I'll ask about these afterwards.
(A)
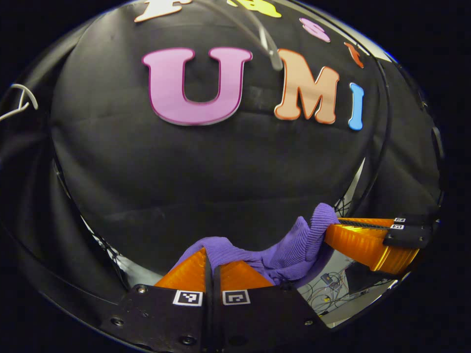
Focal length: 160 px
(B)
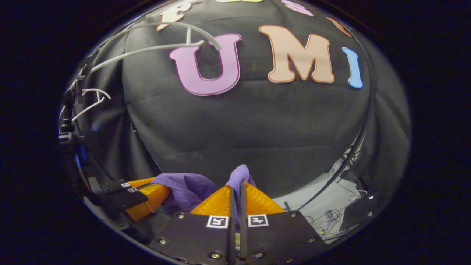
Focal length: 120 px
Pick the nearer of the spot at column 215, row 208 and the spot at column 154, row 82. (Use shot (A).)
The spot at column 154, row 82
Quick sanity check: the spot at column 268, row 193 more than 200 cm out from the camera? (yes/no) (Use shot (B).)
No
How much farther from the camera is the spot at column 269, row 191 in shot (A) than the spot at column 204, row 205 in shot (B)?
48.5 cm
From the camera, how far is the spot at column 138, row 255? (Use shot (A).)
50.1 cm
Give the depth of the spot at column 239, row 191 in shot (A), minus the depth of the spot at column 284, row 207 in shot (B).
-32.0 cm
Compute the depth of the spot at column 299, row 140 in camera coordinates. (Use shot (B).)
53.9 cm
